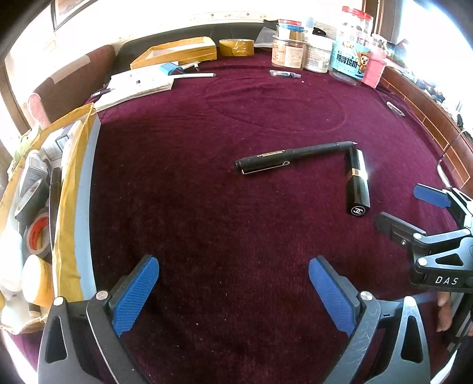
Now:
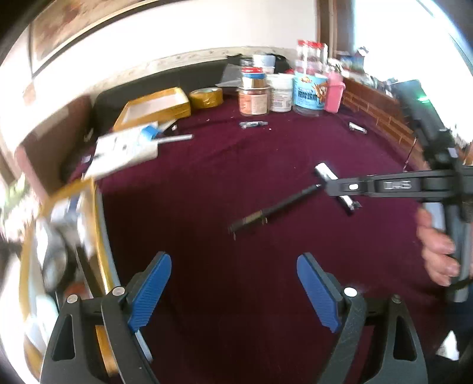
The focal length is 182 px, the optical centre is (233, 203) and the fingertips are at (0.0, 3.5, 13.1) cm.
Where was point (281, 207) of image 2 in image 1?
[308, 154]
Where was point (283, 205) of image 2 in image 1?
[309, 152]
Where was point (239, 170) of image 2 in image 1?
[262, 109]
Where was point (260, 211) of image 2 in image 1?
[282, 152]
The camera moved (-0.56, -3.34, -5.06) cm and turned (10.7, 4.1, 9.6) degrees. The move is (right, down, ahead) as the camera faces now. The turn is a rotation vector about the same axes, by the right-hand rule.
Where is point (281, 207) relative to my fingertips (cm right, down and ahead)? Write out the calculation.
Match in image 1: (308, 154)
Lens distortion: too large to triangulate
Estimated depth ≈ 22.3 cm
Right of the camera = (x − centre x) × depth ÷ focal length = (281 − 233) × 22.3 ÷ 182 = 5.9 cm
Down from the camera = (y − centre y) × depth ÷ focal length = (207 − 203) × 22.3 ÷ 182 = 0.5 cm
From the fingertips = (right, down, depth) − fingertips = (5.9, 0.5, 22.3) − (0.0, 3.5, 13.1) = (5.9, -3.0, 9.2) cm
Is that point where the fingertips would close? no
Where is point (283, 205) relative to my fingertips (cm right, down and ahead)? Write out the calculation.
Match in image 1: (309, 152)
Lens distortion: too large to triangulate
Estimated depth ≈ 22.3 cm
Right of the camera = (x − centre x) × depth ÷ focal length = (283 − 233) × 22.3 ÷ 182 = 6.1 cm
Down from the camera = (y − centre y) × depth ÷ focal length = (205 − 203) × 22.3 ÷ 182 = 0.2 cm
From the fingertips = (right, down, depth) − fingertips = (6.1, 0.2, 22.3) − (0.0, 3.5, 13.1) = (6.1, -3.3, 9.2) cm
Is that point where the fingertips would close? no
